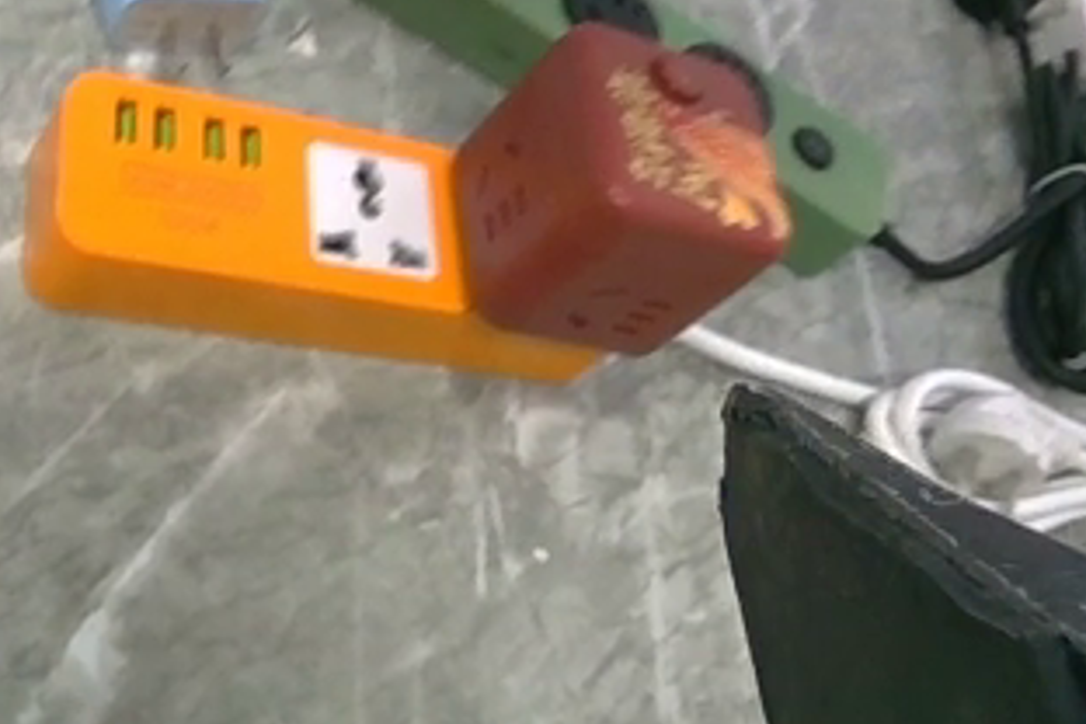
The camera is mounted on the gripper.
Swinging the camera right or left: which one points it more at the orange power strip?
left
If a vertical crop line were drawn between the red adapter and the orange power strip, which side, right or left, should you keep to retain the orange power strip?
left
